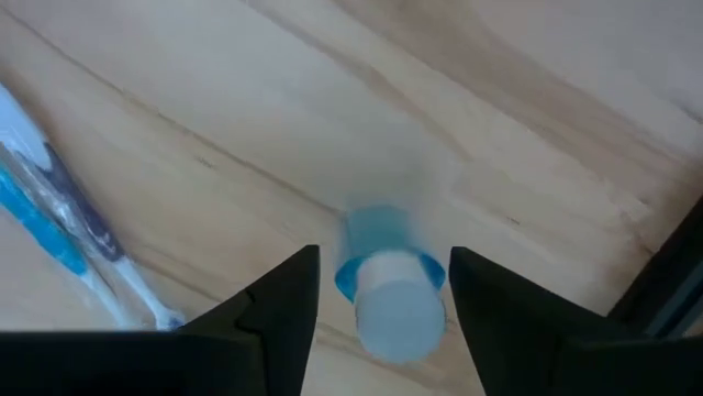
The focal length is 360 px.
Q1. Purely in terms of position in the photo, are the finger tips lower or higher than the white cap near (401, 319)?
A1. higher

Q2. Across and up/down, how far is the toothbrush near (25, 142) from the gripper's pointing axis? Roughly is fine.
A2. 6 inches left; 1 inch up

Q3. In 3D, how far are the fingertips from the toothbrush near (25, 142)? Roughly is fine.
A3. about 7 inches

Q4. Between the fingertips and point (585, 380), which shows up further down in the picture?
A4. point (585, 380)

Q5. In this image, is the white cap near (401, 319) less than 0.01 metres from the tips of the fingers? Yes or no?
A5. no

